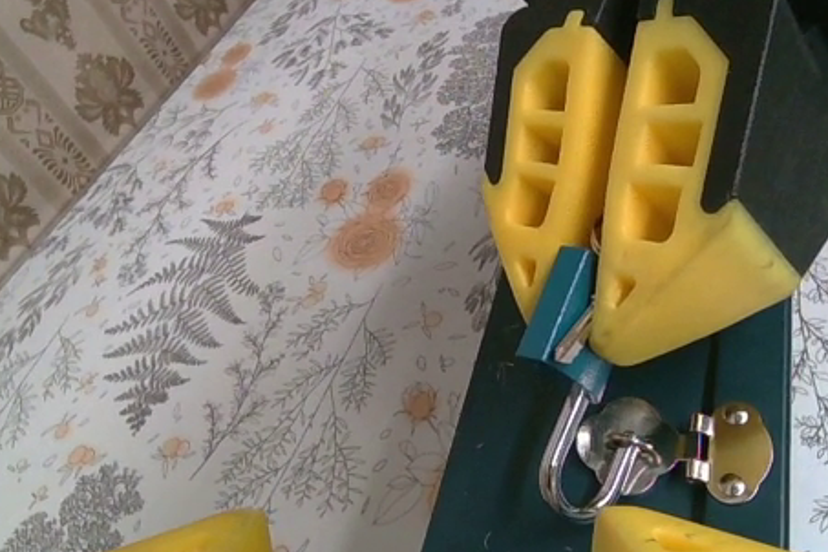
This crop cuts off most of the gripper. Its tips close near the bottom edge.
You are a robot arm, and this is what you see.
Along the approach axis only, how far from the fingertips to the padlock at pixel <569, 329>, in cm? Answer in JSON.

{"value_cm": 4.7}

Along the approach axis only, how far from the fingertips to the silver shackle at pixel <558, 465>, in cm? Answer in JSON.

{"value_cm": 5.0}

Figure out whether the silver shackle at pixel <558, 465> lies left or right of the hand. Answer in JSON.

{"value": "right"}

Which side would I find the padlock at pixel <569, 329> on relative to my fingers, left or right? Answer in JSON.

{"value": "right"}

